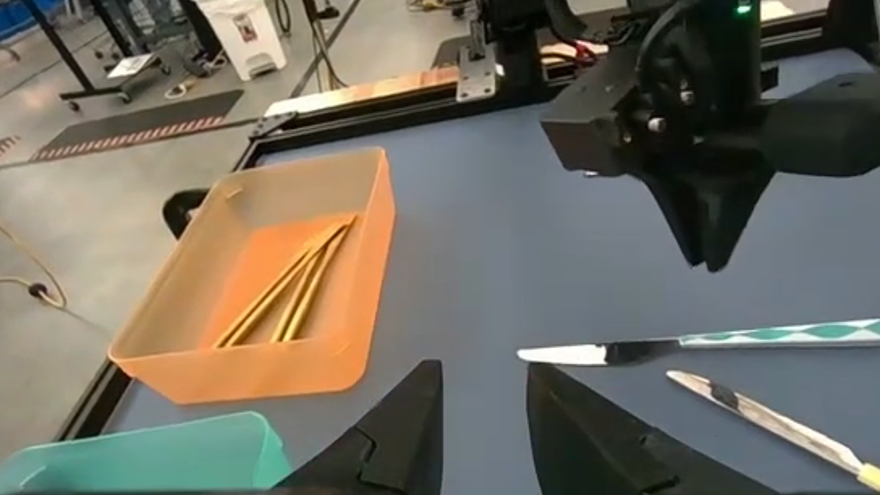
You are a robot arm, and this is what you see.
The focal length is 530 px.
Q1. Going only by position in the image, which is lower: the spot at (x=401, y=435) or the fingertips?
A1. the spot at (x=401, y=435)

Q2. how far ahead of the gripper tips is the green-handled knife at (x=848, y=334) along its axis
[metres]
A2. 0.194 metres

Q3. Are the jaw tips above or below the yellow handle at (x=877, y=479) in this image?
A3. above

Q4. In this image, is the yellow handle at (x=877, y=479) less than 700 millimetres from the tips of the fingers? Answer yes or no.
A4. yes

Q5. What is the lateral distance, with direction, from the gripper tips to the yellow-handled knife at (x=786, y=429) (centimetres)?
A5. 18.4 centimetres right

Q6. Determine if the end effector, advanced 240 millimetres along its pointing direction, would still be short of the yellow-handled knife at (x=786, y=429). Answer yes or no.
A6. no

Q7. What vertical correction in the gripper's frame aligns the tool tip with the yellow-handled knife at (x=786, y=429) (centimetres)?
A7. 11.6 centimetres down

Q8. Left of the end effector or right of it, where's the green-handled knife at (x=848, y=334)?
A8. right

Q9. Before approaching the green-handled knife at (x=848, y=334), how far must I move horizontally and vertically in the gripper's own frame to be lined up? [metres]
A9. 0.240 metres right / 0.077 metres down

